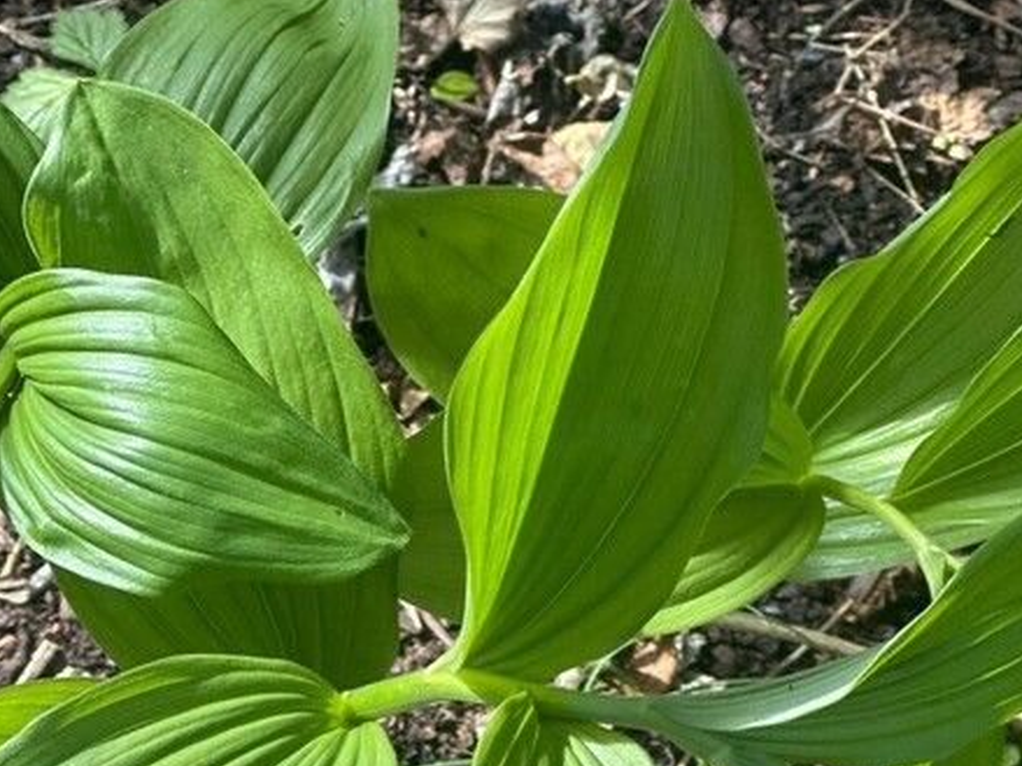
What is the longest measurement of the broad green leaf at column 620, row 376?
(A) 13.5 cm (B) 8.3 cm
(A) 13.5 cm
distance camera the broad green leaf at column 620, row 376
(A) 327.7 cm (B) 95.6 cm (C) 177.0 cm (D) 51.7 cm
(D) 51.7 cm
